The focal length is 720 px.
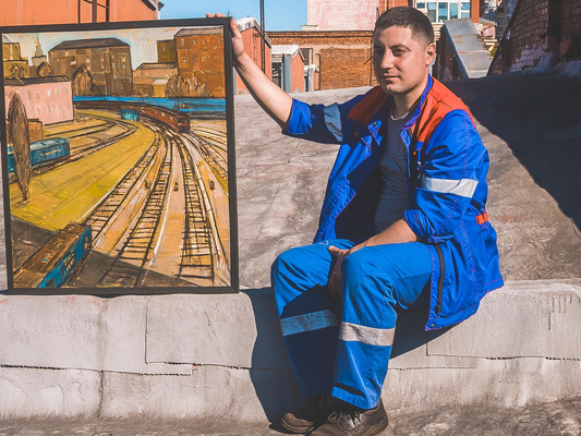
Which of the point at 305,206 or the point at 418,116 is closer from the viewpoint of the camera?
the point at 418,116

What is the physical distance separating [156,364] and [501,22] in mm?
79072

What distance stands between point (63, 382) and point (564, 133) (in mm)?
5998

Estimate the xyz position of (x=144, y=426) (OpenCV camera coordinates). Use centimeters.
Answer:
(-61, 88, 303)

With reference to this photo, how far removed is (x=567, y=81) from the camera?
9.26m

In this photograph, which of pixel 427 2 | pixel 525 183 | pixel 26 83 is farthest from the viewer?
pixel 427 2

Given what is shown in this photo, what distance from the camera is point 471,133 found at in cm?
272

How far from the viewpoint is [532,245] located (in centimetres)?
568

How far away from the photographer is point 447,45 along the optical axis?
17.5 m

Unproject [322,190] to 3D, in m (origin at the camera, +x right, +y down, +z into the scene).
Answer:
(0.32, -0.28, 7.31)

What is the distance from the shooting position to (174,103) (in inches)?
124

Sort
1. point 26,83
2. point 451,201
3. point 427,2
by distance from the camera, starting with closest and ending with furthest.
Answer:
point 451,201
point 26,83
point 427,2

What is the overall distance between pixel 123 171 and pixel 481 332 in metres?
1.70

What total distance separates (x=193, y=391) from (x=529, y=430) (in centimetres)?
138

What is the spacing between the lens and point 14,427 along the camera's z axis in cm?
303

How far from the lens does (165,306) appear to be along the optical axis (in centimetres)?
308

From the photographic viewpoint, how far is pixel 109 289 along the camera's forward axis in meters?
3.17

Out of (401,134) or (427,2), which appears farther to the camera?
(427,2)

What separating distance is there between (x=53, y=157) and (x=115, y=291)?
25.8 inches

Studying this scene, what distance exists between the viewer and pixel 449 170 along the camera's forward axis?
264cm

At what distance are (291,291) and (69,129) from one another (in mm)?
1243

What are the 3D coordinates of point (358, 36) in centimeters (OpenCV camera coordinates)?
(332, -891, 3536)

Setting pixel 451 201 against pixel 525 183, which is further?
pixel 525 183
